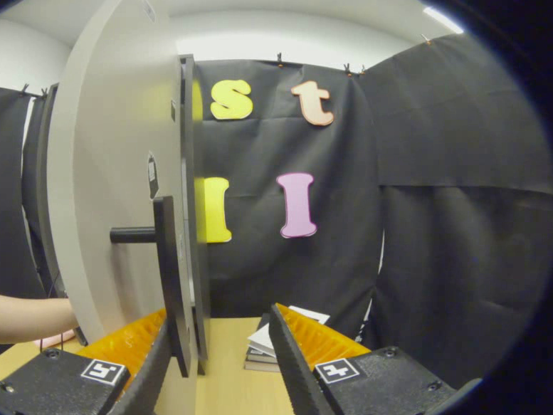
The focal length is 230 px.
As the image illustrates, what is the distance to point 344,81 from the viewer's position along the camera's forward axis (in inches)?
36.45

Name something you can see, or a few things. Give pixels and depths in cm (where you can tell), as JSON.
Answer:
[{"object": "wooden table", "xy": [230, 395], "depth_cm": 39.9}, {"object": "cabinet door", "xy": [113, 174]}]

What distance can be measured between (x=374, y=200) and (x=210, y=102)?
841 mm

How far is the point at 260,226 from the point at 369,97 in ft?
2.904

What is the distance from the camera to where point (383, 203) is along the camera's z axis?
100.2cm

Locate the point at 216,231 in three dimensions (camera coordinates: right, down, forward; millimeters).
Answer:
(-228, 105, 848)

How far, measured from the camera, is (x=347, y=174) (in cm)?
94.6

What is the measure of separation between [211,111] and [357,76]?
0.781m

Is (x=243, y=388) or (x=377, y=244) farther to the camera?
(x=377, y=244)

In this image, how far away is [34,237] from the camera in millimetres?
557

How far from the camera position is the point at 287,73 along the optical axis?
858mm

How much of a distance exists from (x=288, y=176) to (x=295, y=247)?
32.0 cm

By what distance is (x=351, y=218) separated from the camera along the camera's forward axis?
965mm

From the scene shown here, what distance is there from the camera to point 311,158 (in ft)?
2.948

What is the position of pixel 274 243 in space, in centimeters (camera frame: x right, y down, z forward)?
(-0.6, 15.8, 89.2)

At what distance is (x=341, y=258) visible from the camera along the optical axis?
3.178 ft

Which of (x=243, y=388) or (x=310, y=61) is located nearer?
(x=243, y=388)

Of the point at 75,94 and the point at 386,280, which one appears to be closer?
the point at 75,94
